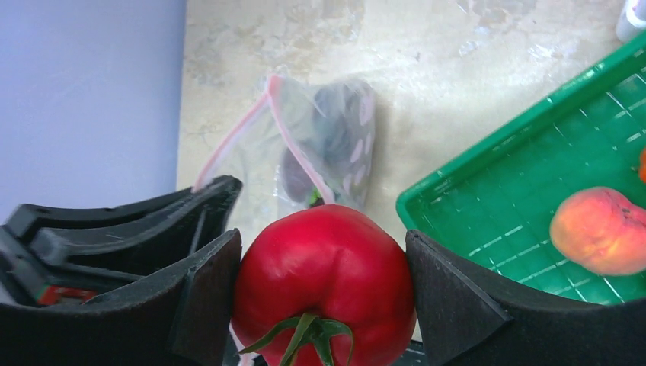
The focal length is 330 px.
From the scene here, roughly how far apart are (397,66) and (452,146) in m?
0.133

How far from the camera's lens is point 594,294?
333 mm

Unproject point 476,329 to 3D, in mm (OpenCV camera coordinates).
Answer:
(39, 38, 87)

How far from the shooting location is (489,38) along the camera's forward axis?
390mm

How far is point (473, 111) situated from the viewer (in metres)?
0.397

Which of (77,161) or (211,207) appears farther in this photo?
(77,161)

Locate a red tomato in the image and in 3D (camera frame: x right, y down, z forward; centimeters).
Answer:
(323, 283), at (-0.2, 3.4, 11.9)

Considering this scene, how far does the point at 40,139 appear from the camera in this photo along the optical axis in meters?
0.495

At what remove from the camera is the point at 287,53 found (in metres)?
0.535

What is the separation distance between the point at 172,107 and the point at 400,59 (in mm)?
477

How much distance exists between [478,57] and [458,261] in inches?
14.44

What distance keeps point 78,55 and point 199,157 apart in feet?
0.805

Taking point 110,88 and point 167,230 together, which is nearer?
point 167,230

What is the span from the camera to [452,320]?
0.339 ft

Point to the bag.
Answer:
(320, 146)

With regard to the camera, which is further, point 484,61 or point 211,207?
point 484,61

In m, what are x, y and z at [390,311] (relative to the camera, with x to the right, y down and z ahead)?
(0.023, 0.045, 0.121)

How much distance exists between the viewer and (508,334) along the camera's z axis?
0.072m

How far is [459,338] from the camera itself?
9.8 centimetres
